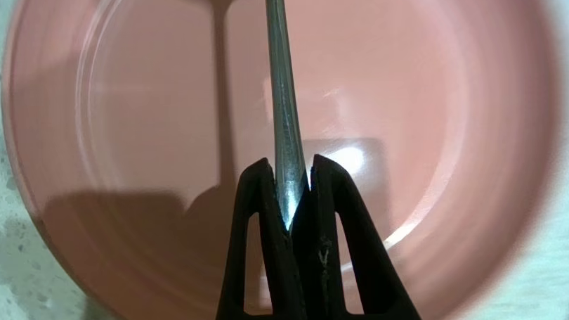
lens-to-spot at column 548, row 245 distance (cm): 18.7
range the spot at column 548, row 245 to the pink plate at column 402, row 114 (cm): 8.0
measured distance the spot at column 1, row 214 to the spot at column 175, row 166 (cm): 7.1
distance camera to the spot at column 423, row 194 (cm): 17.4
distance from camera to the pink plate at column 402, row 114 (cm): 17.8
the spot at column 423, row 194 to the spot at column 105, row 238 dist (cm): 11.7
